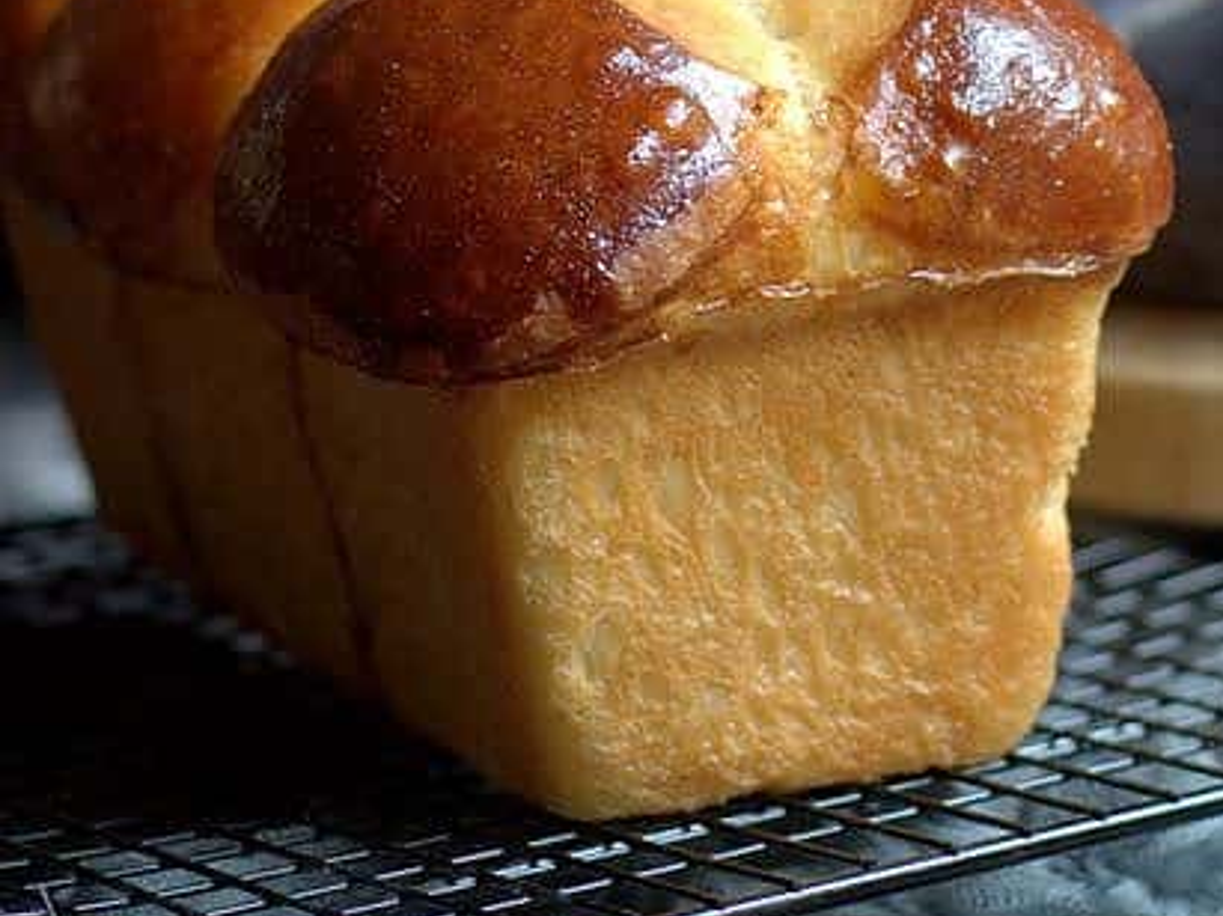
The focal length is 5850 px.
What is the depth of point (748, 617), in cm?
79.8
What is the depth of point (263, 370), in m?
0.84
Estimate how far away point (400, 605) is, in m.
0.82
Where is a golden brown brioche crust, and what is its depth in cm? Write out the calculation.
Location: (673, 141)
Edge pixels: (218, 185), (1138, 87)
Size in the image = √((1138 - 218)² + (185 - 87)²) = 925 px
Actual size ≈ 12.3 cm
Depth = focal length × actual size / size in the image = 5850 × 12.3 / 925 = 77.8 cm
